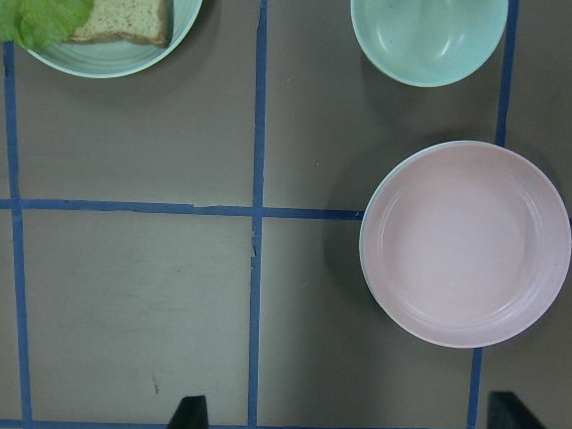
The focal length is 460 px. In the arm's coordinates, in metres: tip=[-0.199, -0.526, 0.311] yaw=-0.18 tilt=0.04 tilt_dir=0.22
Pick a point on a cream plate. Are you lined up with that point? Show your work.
Cream plate: at (115, 58)
Spot straight below the gripper: (312, 265)
Gap right in the image ≈ -0.182 m
Gap up in the image ≈ 0.204 m
Image right, in the arm's axes = (cos(yaw), sin(yaw)) = (cos(-0.18), sin(-0.18)) = (0.984, -0.179)
Image up, in the arm's axes = (-sin(yaw), cos(yaw)) = (0.179, 0.984)
Move = gap right × image right + gap up × image up = -0.182 × (0.984, -0.179) + 0.204 × (0.179, 0.984) = (-0.143, 0.233) m
Goal = tip + move = (-0.199, -0.526) + (-0.143, 0.233) = (-0.342, -0.293) m
Length of the move = √((-0.143)² + 0.233²) = 0.273 m
Lined up (within 0.02 m)? 0.273 ≥ 0.02, so no
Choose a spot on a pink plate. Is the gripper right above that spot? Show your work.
Pink plate: at (466, 233)
Spot straight below the gripper: (312, 265)
Gap right in the image ≈ 0.158 m
Gap up in the image ≈ 0.031 m
Image right, in the arm's axes = (cos(yaw), sin(yaw)) = (cos(-0.18), sin(-0.18)) = (0.984, -0.179)
Image up, in the arm's axes = (-sin(yaw), cos(yaw)) = (0.179, 0.984)
Move = gap right × image right + gap up × image up = 0.158 × (0.984, -0.179) + 0.031 × (0.179, 0.984) = (0.161, 0.002) m
Goal = tip + move = (-0.199, -0.526) + (0.161, 0.002) = (-0.038, -0.524) m
Length of the move = √(0.161² + 0.002²) = 0.161 m
Lined up (within 0.02 m)? 0.161 ≥ 0.02, so no
